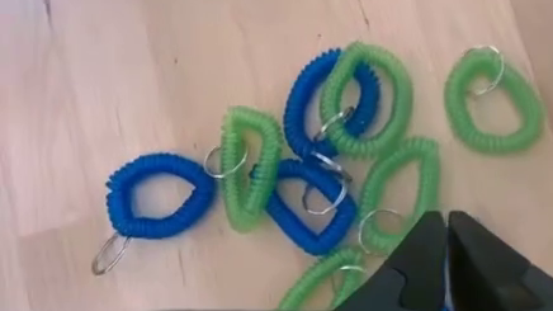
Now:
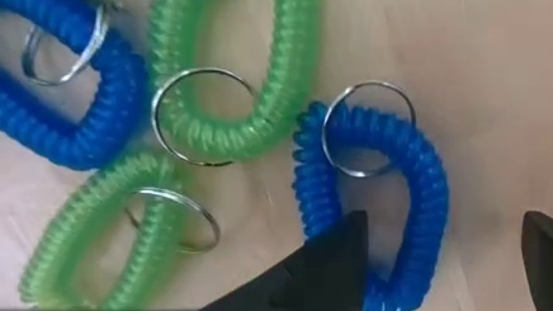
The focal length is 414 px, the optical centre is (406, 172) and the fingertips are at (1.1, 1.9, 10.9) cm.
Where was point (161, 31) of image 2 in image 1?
[366, 190]
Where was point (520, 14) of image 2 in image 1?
[536, 186]
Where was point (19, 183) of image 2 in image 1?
[283, 263]
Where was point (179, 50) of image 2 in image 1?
[372, 199]
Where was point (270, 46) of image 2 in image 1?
[415, 198]
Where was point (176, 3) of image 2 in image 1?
[376, 178]
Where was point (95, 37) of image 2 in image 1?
[341, 194]
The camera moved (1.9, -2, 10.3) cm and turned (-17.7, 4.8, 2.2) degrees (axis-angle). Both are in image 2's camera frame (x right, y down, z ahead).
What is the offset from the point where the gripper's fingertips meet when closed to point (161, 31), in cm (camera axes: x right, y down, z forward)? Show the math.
Match in image 1: (366, 190)
Lens distortion: small
Corrected for the turn = (366, 190) rotated by (17.7, -4.8, -2.2) degrees = (327, 61)
Disparity in x = 327 - 161 = 166 px
Pixels from centre = 327 - 406 = -79 px
Depth = (focal length * move right - pixels from centre * move ahead) / disparity = (414 * 1.9 - (-79) * 10.3) / 166 = (786.6 - (-813.7)) / 166 = 1600.3 / 166 = 9.6 cm
Right of the camera = (x - centre x) * depth / focal length = (161 - 406) * 9.6 / 414 = -5.7 cm
Down from the camera = (y - centre y) * depth / focal length = (31 - 172) * 9.6 / 414 = -3.3 cm
From the fingertips = (right, down, depth) - fingertips = (-5.7, -3.3, 9.6) - (1.1, 1.9, 10.9) = (-6.8, -5.2, -1.3) cm
Would closing now pinch that exact spot? no
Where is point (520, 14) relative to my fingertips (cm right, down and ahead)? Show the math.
Match in image 1: (536, 186)
Lens distortion: small
Corrected for the turn = (536, 186) rotated by (17.7, -4.8, -2.2) degrees = (501, 52)
Disparity in y = 52 - 14 = 38 px
Pixels from centre = 52 - 172 = -120 px
Depth = (focal length * move down - pixels from centre * move ahead) / disparity = (414 * (-2) - (-120) * 10.3) / 38 = (-828 - (-1236)) / 38 = 408 / 38 = 10.7 cm
Right of the camera = (x - centre x) * depth / focal length = (520 - 406) * 10.7 / 414 = 2.9 cm
Down from the camera = (y - centre y) * depth / focal length = (14 - 172) * 10.7 / 414 = -4.1 cm
From the fingertips = (right, down, depth) - fingertips = (2.9, -4.1, 10.7) - (1.1, 1.9, 10.9) = (1.8, -6.0, -0.2) cm
Would closing now pinch that exact spot? no
